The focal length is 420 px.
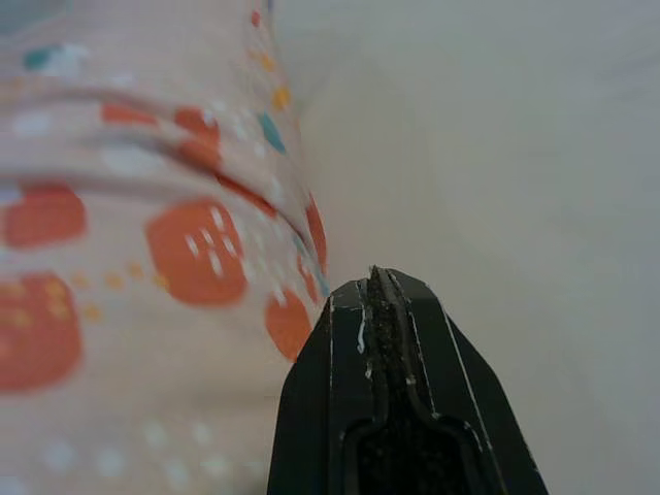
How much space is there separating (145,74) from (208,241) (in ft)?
0.269

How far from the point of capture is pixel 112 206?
4.53 inches

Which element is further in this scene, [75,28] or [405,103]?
[405,103]

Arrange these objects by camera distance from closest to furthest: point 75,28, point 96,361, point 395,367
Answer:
1. point 395,367
2. point 96,361
3. point 75,28

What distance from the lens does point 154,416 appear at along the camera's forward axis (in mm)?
90

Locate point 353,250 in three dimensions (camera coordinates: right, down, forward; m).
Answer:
(0.009, 0.000, 0.205)

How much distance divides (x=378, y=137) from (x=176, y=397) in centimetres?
19.9

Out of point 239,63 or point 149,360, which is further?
point 239,63

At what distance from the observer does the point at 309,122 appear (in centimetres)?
28.0

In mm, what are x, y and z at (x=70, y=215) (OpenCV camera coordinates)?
(-74, -10, 111)

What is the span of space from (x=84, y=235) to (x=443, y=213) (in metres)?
0.157

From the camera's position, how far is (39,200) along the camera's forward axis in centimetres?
11.2

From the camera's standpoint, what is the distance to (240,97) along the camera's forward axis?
17.4 cm

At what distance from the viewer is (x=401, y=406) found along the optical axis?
0.203 ft

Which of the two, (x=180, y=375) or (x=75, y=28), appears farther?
(x=75, y=28)

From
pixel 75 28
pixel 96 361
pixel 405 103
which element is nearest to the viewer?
pixel 96 361

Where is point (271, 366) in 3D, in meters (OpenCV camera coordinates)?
(-0.017, 0.031, 0.108)

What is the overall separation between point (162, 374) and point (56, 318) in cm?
2.9

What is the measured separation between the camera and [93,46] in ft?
0.543

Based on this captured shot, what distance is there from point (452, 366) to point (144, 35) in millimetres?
193

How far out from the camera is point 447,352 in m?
0.068

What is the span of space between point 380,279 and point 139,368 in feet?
0.200

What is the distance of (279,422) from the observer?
0.208 feet
